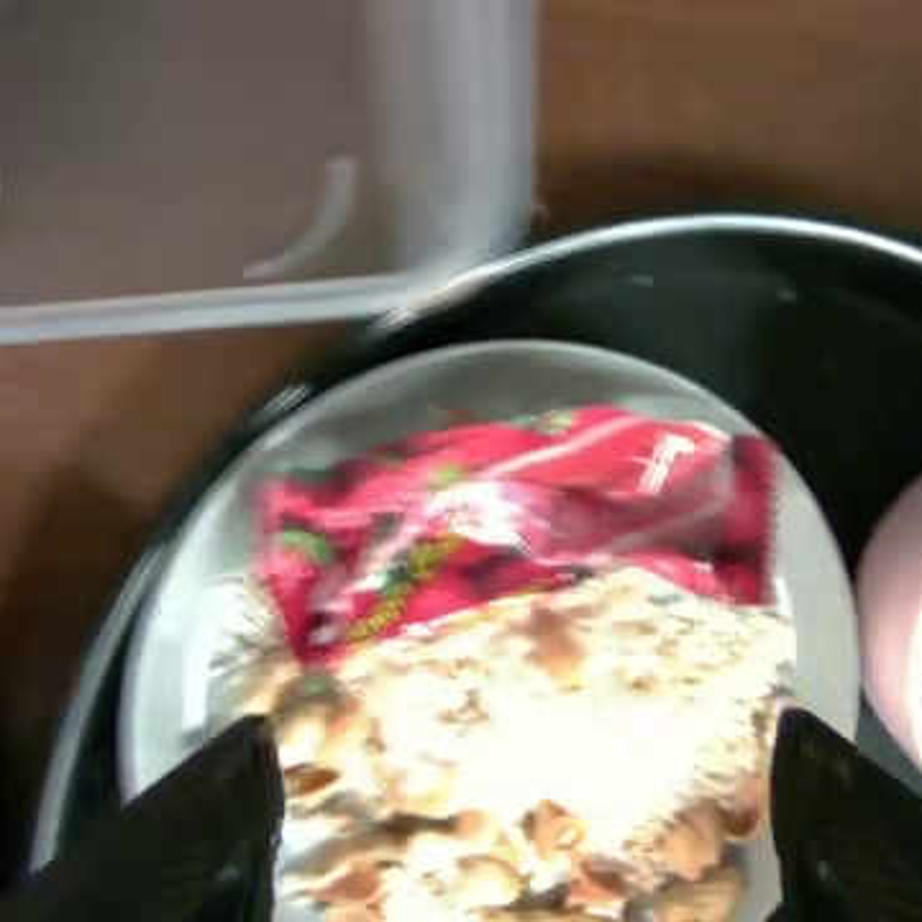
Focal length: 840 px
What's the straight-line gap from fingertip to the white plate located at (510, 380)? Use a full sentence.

The gap between the jaw tips and the white plate located at (510, 380) is about 0.124 metres.

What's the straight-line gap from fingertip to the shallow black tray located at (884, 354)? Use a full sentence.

The gap between the jaw tips and the shallow black tray located at (884, 354) is about 0.196 metres.

